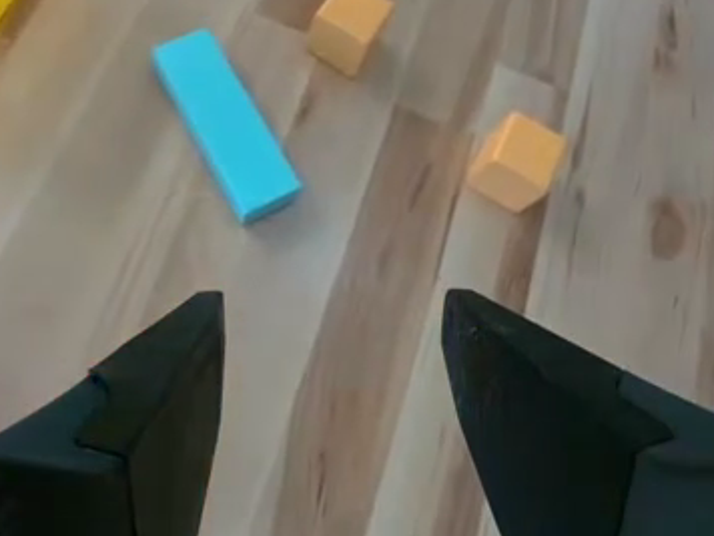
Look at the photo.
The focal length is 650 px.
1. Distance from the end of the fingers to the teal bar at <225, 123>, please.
I estimate 0.194 metres.
